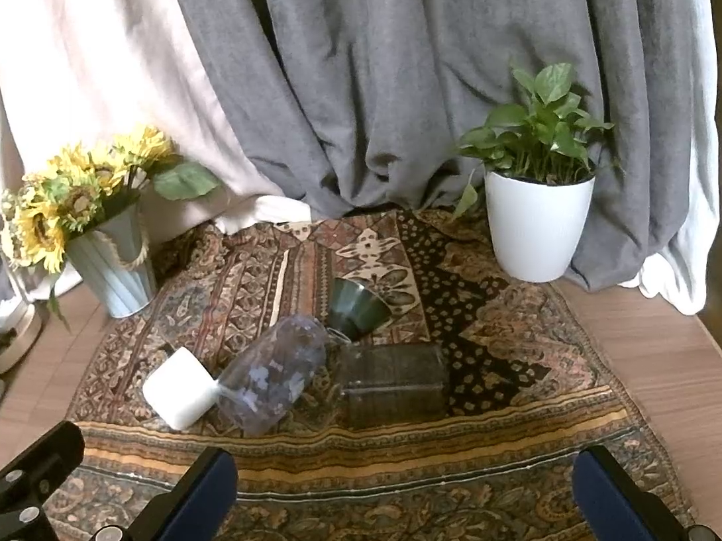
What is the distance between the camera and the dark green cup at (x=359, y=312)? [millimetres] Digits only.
434
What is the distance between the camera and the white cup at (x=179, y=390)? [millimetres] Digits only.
351
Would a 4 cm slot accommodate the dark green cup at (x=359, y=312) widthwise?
no
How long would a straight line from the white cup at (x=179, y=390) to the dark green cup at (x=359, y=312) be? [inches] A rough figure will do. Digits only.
8
